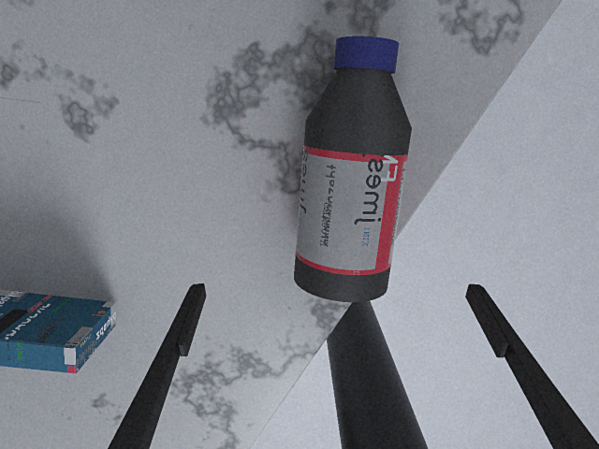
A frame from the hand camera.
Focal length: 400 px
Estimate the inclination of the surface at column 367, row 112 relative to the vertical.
About 61 degrees

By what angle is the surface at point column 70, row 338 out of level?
About 90 degrees

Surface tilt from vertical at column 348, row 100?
About 53 degrees

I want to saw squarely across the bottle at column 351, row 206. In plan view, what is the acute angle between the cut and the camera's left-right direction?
About 7 degrees

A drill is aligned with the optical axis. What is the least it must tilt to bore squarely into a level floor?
About 17 degrees

